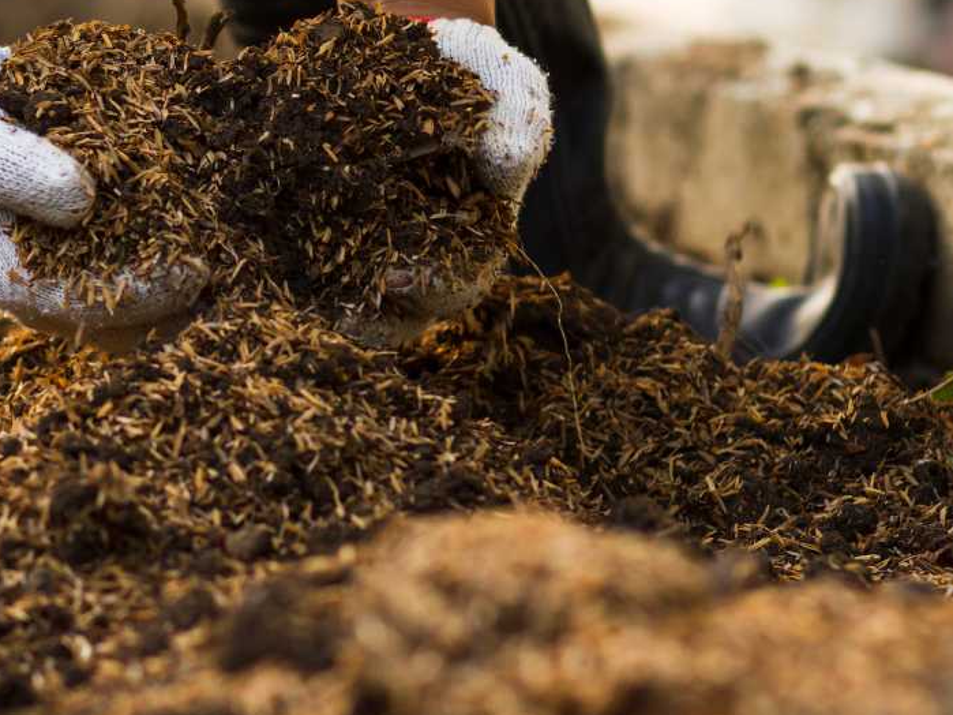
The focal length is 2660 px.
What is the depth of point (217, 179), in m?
1.129
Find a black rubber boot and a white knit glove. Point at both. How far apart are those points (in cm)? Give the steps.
Black rubber boot: at (577, 187), depth ≈ 153.6 cm
White knit glove: at (494, 167), depth ≈ 113.5 cm
Difference across the image ≈ 7.9 cm
Depth difference = 153.6 - 113.5 = 40.1 cm
Total distance = √(difference across the image² + depth difference²) = √(7.9² + 40.1²) = 40.9 cm
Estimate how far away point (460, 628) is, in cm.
83.0
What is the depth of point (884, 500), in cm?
115.7
